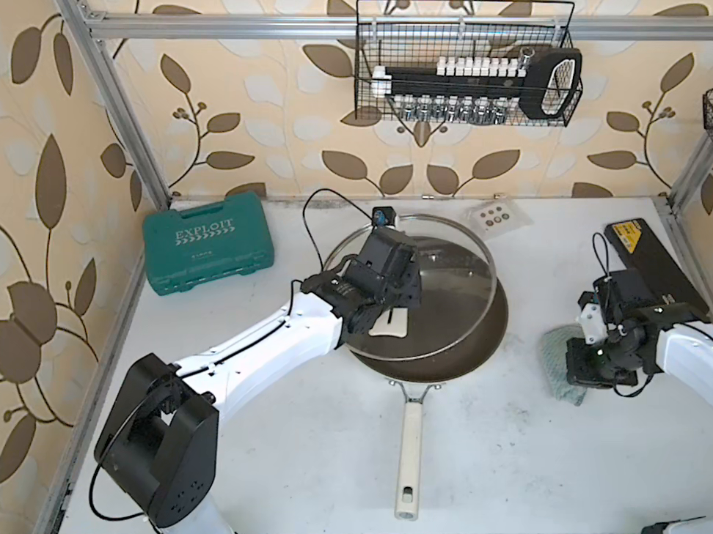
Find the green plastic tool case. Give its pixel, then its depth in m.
(193, 244), 1.085 m
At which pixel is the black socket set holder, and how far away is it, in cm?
(547, 82), 85.3 cm
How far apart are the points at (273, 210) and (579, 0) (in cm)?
73.9
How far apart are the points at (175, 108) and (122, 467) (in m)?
0.804
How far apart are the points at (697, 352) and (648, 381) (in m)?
0.189
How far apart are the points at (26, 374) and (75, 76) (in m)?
0.506
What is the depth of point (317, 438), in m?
0.892
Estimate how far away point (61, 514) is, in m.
0.822
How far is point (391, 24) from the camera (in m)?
0.917
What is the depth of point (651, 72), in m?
1.016
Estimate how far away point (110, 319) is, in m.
1.076
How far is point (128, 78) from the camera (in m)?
1.030
